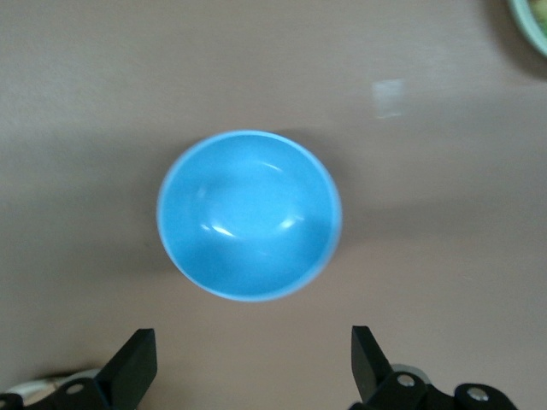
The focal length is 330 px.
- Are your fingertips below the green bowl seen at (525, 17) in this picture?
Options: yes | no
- yes
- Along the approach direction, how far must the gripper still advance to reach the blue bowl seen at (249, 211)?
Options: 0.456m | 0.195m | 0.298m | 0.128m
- 0.128m
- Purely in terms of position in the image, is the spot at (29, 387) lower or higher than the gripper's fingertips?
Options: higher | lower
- lower
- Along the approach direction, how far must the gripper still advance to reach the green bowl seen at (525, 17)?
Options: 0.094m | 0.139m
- 0.094m
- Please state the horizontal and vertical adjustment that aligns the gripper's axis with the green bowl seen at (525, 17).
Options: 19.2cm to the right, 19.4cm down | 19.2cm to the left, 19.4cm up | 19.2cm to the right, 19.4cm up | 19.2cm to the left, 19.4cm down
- 19.2cm to the right, 19.4cm up
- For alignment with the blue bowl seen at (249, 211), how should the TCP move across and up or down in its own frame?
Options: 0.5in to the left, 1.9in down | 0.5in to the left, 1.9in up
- 0.5in to the left, 1.9in up
